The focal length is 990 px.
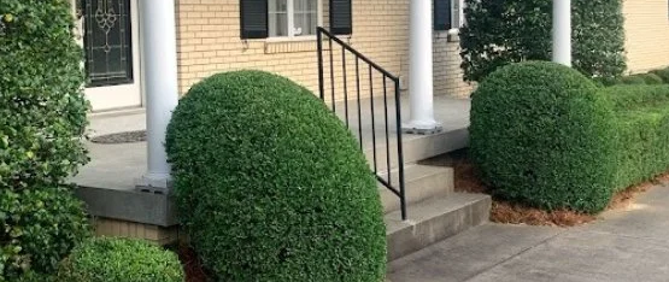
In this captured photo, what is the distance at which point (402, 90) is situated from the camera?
1176cm

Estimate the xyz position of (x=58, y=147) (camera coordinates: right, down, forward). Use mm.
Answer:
(-1287, 32, 4559)

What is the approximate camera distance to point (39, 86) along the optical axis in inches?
177

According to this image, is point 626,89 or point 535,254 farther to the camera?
point 626,89

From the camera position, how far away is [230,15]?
9.62m

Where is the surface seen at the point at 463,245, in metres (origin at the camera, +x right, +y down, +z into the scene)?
(0.87, 0.71, 6.82)

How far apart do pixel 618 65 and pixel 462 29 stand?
1.79m

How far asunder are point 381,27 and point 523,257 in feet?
18.5

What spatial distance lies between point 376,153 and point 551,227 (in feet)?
4.75

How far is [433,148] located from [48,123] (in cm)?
414

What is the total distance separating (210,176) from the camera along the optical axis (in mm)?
4864

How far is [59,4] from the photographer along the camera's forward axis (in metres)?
4.74

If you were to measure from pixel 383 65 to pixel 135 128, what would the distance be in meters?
4.28

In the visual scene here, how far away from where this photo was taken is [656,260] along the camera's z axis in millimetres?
6464

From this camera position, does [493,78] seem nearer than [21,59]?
No

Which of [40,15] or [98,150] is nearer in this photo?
[40,15]

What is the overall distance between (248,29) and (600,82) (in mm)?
3968

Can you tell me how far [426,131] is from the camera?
821 cm

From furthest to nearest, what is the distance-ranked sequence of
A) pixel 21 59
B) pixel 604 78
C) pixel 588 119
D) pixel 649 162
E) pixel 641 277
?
1. pixel 604 78
2. pixel 649 162
3. pixel 588 119
4. pixel 641 277
5. pixel 21 59

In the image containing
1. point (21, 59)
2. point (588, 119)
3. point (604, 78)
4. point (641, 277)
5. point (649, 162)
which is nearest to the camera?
point (21, 59)

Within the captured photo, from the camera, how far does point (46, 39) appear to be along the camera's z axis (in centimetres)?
465

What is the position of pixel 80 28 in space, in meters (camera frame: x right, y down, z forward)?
(-2.16, -0.96, 8.29)

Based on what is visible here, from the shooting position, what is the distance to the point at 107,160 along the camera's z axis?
652 centimetres
